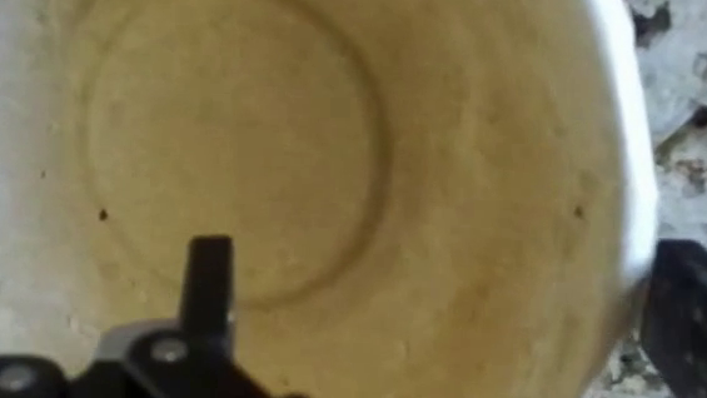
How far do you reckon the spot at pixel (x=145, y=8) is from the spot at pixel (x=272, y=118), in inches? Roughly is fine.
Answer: roughly 2 inches
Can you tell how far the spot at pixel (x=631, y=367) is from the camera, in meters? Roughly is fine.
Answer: That's 0.26 meters.
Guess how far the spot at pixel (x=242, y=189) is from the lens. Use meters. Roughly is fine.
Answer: It's roughly 0.24 meters from the lens.
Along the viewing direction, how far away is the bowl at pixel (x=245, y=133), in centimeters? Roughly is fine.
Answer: Approximately 24 centimeters.
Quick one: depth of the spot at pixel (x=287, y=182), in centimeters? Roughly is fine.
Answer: Around 24 centimeters.
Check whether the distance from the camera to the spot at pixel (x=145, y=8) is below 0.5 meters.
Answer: Yes.
